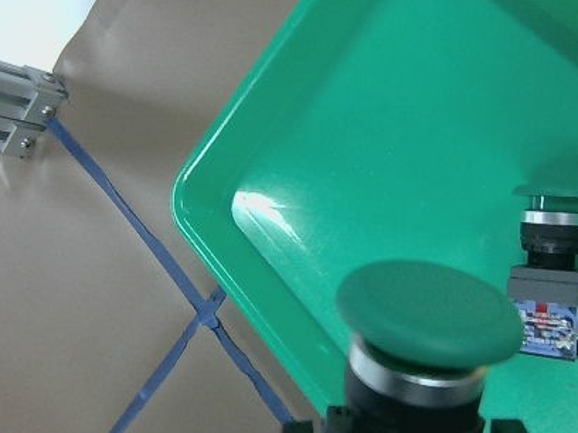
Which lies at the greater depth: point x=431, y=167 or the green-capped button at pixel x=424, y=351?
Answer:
Point x=431, y=167 is farther.
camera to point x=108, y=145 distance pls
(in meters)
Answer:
0.495 m from the camera.
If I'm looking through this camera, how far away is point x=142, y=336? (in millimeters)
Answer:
Looks like 461 mm.
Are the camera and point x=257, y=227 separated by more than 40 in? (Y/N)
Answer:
N
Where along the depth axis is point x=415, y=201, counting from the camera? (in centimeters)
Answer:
It's 35.3 cm away.
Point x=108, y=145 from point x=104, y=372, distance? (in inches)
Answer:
6.4 in or so.
